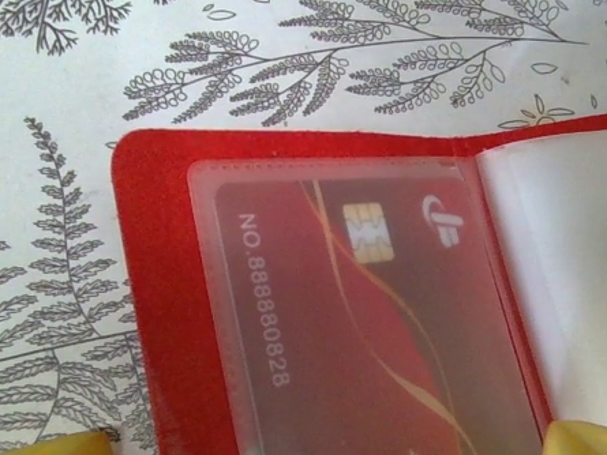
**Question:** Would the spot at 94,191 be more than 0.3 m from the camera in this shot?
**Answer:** No.

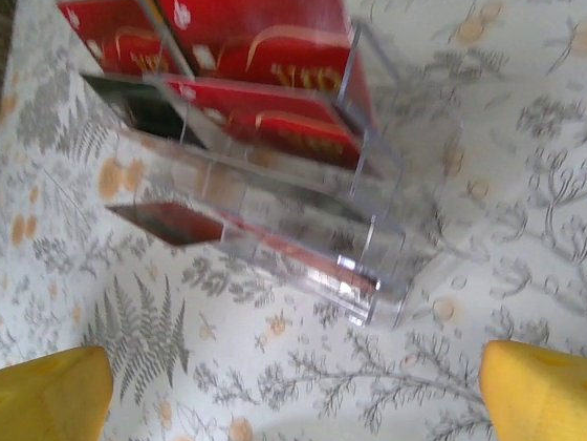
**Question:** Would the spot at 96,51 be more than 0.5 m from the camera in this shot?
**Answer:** No.

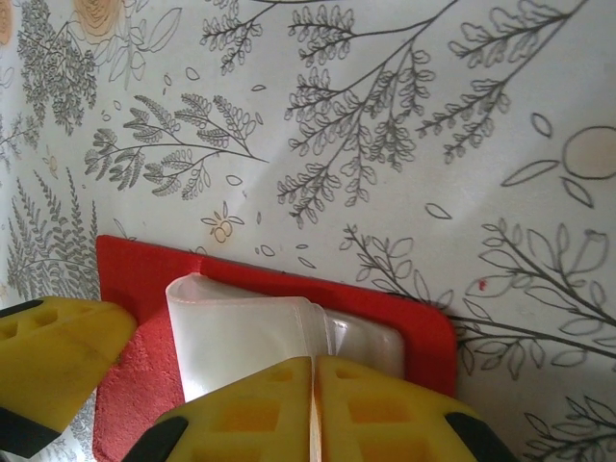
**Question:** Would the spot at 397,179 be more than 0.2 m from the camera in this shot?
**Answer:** No.

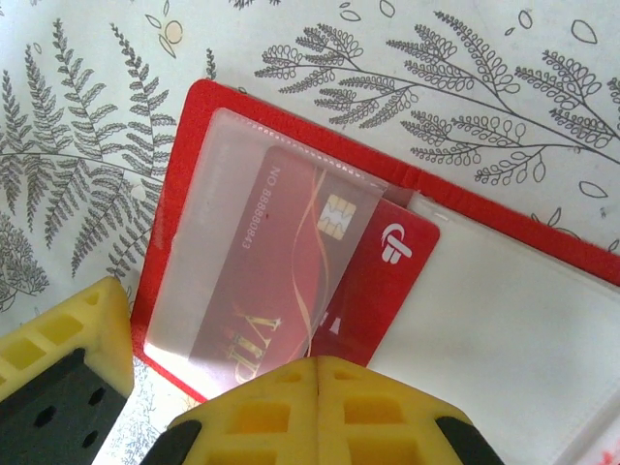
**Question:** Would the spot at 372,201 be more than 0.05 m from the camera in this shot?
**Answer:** Yes.

